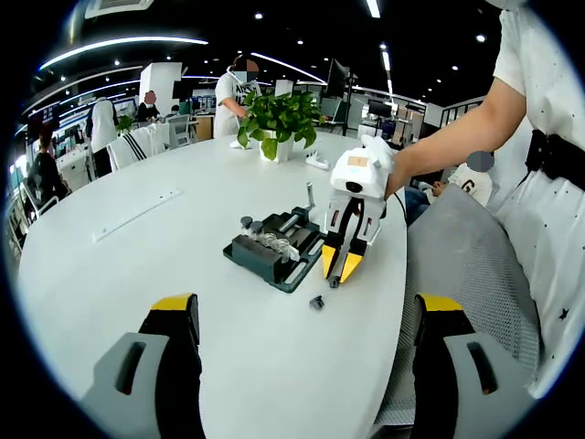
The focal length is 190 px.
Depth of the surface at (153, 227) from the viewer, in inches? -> About 12.9 in
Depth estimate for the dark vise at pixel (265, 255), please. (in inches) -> About 9.9 in
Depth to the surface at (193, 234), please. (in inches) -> About 13.0 in
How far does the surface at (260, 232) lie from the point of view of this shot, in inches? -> About 10.7 in
